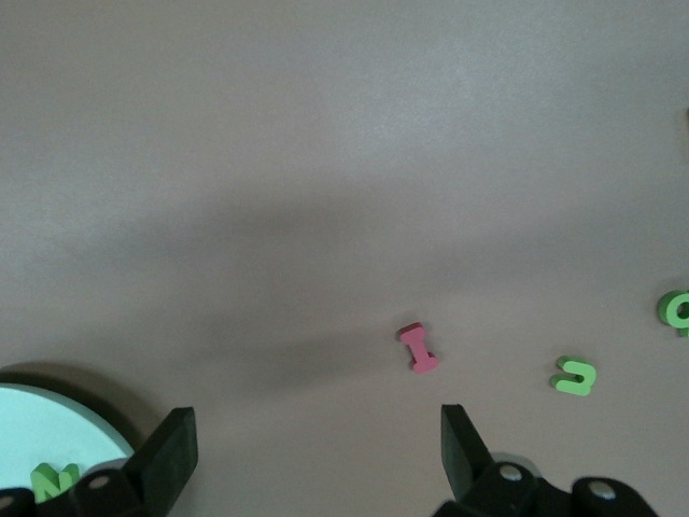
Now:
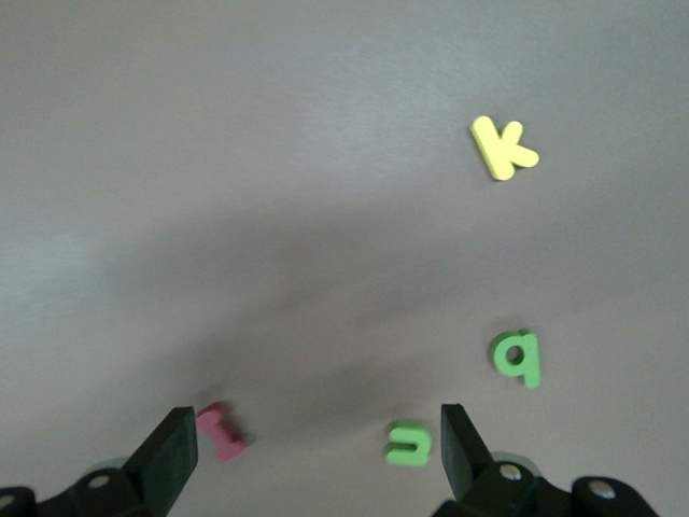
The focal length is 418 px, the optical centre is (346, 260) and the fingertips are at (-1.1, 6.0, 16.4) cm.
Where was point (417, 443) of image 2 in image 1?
[585, 375]
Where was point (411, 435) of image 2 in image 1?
[579, 369]
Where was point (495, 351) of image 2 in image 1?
[668, 305]
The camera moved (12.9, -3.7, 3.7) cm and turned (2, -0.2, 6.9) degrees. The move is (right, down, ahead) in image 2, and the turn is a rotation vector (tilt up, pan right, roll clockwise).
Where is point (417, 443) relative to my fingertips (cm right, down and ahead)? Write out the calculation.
Same point in image 1: (585, 375)
Lens distortion: small
Corrected for the turn = (585, 375) rotated by (-2, 0.2, -6.9) degrees = (602, 361)
Shift in x = 602 - 417 = 185 px
Pixels from centre = 602 - 346 = 256 px
Depth = (focal length × move right - pixels from centre × move ahead) / shift = (418 × 12.9 - 256 × 3.7) / 185 = (5392.2 - 947.2) / 185 = 4445 / 185 = 24.0 cm
Right of the camera = (x - centre x) × depth / focal length = (417 - 346) × 24.0 / 418 = 4.1 cm
Down from the camera = (y - centre y) × depth / focal length = (443 - 260) × 24.0 / 418 = 10.5 cm
From the fingertips = (right, down, depth) - fingertips = (4.1, 10.5, 24.0) - (-1.1, 6.0, 16.4) = (5.2, 4.5, 7.6) cm
If I closed now, would that point be between the fingertips? no
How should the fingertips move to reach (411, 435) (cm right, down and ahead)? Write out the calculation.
Same point in image 1: (579, 369)
Lens distortion: small
Corrected for the turn = (579, 369) rotated by (-2, 0.2, -6.9) degrees = (595, 356)
Shift in x = 595 - 411 = 184 px
Pixels from centre = 595 - 346 = 249 px
Depth = (focal length × move right - pixels from centre × move ahead) / shift = (418 × 12.9 - 249 × 3.7) / 184 = (5392.2 - 921.3) / 184 = 4470.9 / 184 = 24.3 cm
Right of the camera = (x - centre x) × depth / focal length = (411 - 346) × 24.3 / 418 = 3.8 cm
Down from the camera = (y - centre y) × depth / focal length = (435 - 260) × 24.3 / 418 = 10.2 cm
From the fingertips = (right, down, depth) - fingertips = (3.8, 10.2, 24.3) - (-1.1, 6.0, 16.4) = (4.9, 4.2, 7.9) cm
If I closed now, would that point be between the fingertips? no
